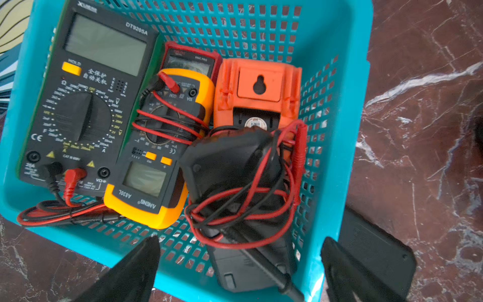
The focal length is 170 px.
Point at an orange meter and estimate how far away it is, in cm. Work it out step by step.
Position in the image: (257, 92)
Opposite edges: (215, 92), (300, 97)
Apparent size = √((300 - 215)² + (97 - 92)²) = 85 px
True size ≈ 7.8 cm
Distance from the camera = focal length · true size / apparent size = 170 · 7.8 / 85 = 15.6 cm
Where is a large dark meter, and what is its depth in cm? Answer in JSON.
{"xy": [106, 52], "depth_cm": 16.5}
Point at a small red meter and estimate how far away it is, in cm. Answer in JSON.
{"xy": [183, 57], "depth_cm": 21.3}
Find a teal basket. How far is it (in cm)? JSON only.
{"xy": [312, 35], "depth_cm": 16.8}
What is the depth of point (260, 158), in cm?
10.8
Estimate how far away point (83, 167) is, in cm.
16.1
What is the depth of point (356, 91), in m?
0.125
